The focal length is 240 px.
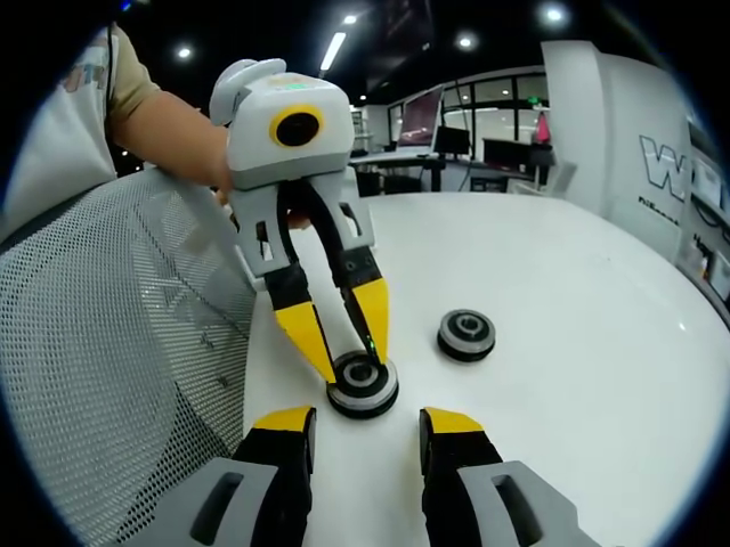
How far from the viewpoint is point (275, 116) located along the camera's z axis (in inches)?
3.54

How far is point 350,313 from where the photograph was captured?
14.2 centimetres

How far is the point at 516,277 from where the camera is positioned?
0.246m

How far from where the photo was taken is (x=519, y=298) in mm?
214

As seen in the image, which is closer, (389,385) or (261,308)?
(389,385)

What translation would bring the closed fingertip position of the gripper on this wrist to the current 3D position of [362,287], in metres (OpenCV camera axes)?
(-0.008, -0.062, 0.007)

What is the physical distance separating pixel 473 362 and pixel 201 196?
0.347 meters

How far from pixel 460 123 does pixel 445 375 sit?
14.809ft

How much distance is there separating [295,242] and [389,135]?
15.419 feet

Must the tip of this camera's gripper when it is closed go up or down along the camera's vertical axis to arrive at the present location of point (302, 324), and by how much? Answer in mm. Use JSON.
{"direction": "up", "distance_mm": 44}

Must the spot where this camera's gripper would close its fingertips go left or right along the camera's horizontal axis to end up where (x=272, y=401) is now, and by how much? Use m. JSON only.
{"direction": "left", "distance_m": 0.066}

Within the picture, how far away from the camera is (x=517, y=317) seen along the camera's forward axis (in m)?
0.190

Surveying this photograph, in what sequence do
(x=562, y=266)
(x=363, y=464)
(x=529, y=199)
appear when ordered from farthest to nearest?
(x=529, y=199), (x=562, y=266), (x=363, y=464)

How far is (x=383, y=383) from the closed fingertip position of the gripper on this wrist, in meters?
0.010

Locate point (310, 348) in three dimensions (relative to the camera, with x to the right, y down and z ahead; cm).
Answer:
(-3.0, 3.1, 11.9)

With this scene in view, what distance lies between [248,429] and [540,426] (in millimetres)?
181

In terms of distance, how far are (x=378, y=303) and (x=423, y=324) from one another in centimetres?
7.3

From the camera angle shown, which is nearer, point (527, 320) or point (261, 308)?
point (527, 320)

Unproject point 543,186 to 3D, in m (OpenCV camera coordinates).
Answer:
(1.572, -0.922, 1.606)

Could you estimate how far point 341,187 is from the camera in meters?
0.146

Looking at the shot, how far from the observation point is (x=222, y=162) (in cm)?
14.4

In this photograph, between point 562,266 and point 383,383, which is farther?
point 562,266

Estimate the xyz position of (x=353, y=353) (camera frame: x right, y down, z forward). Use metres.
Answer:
(-0.010, 0.041, 0.147)

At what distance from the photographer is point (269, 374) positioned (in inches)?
6.03

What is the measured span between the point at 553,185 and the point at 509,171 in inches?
19.35

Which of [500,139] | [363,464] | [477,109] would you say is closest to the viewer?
[363,464]

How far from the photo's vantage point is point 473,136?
10.354ft
